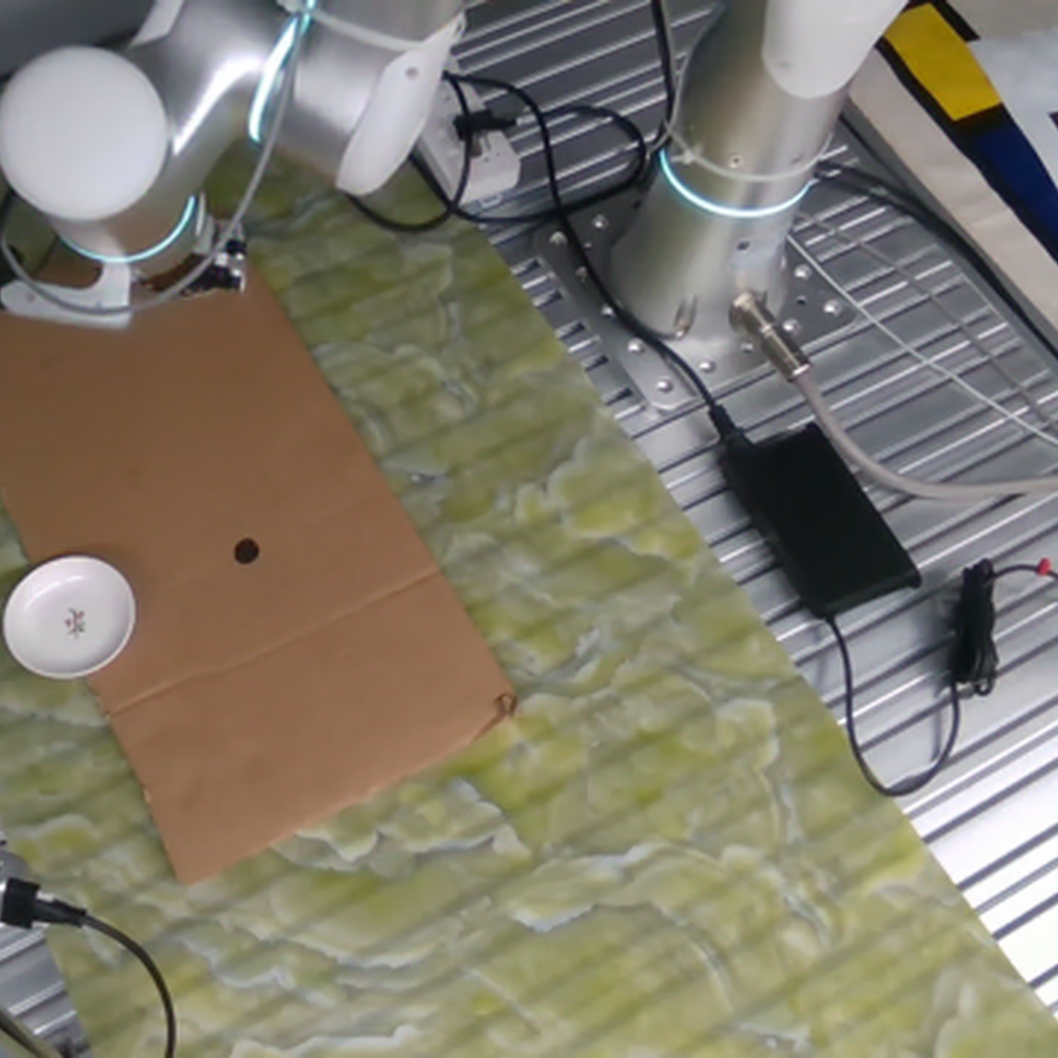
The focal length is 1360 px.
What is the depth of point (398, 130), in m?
0.795
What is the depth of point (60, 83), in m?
0.733
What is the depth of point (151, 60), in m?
0.770
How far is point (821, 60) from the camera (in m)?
0.948
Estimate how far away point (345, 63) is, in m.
0.775
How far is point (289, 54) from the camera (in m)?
0.786
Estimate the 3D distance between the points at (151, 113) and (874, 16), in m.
0.513
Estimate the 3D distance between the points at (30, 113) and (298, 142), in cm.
16.1
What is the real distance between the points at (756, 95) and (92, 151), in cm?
50.9
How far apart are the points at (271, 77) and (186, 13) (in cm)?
6.0
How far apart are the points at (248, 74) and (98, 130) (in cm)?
10.2
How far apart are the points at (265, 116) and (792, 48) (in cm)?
38.1
